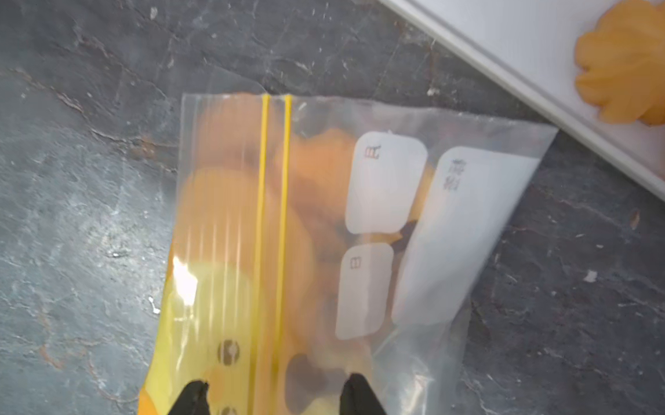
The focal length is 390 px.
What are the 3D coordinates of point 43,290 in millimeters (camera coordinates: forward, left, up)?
(163, 135, -36)

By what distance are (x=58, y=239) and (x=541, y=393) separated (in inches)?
8.36

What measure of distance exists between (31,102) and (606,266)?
0.253 m

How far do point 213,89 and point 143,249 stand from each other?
74 mm

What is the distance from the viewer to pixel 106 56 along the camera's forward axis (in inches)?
6.35

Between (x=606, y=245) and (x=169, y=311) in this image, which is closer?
(x=169, y=311)

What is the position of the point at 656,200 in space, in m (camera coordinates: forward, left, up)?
(0.169, -0.119, 0.003)

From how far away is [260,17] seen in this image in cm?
16.3

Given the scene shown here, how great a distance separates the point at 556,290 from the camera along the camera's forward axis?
169mm

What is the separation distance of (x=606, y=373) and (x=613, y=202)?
6.1 centimetres

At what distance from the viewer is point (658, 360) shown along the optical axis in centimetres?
17.1

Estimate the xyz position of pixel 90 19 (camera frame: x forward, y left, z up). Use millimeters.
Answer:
(161, 112, 81)

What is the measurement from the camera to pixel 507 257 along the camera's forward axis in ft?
0.551

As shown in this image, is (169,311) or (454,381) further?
(454,381)

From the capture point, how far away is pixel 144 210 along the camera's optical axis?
16.4 cm

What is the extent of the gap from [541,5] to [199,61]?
0.138 metres

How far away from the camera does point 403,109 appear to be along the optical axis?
0.164 metres

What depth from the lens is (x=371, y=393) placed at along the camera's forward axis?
0.303 ft

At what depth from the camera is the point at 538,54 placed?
16.3cm

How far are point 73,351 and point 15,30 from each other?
14.4 cm
